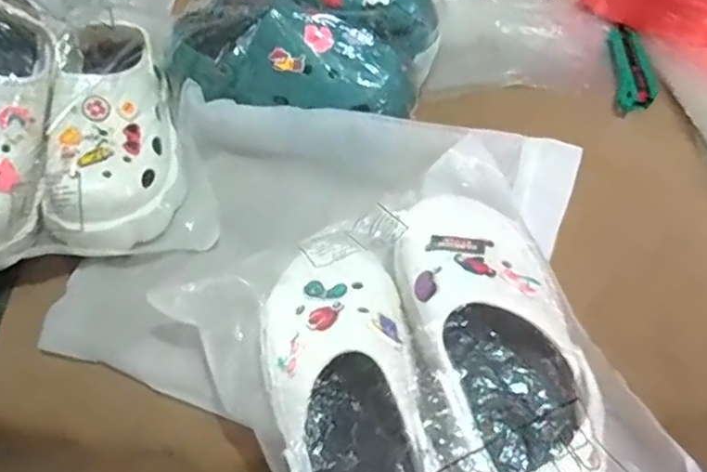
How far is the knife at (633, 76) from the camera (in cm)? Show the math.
Edge pixels: (618, 25), (627, 114)
Real size across the line of sight ≈ 9.6 cm
Size in the image = √((627 − 618)² + (114 − 25)²) = 89 px
Focal length ≈ 610 px
Depth = focal length × real size / size in the image = 610 × 9.6 / 89 = 65.8 cm
